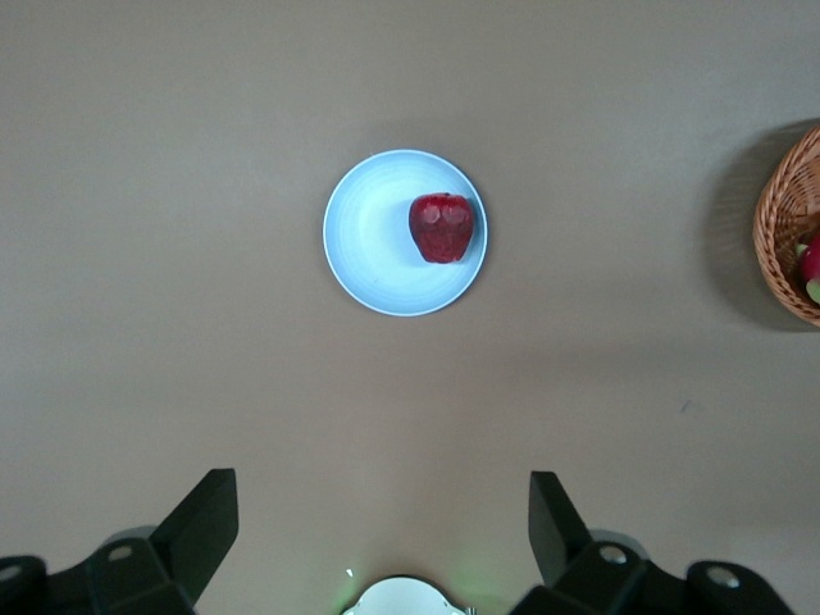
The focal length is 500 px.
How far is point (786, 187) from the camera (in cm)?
52.7
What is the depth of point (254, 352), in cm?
66.0
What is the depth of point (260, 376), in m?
0.665
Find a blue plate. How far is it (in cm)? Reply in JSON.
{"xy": [374, 256], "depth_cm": 62.2}
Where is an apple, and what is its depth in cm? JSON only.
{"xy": [442, 214], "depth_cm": 54.3}
